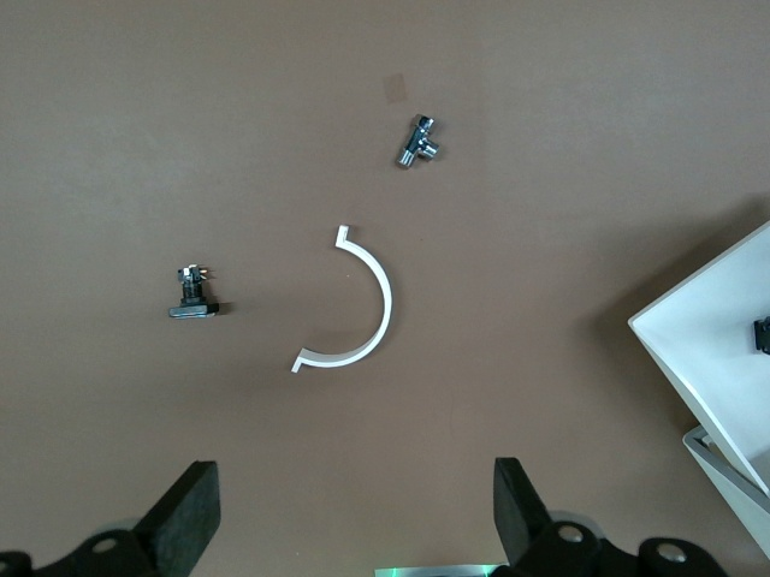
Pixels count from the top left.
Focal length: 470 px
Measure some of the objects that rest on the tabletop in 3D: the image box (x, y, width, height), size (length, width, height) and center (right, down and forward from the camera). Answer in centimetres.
black metal connector: [168, 264, 51, 55], [6.2, 5.6, 2.2], [-23.7, 0.3, 57.9] cm

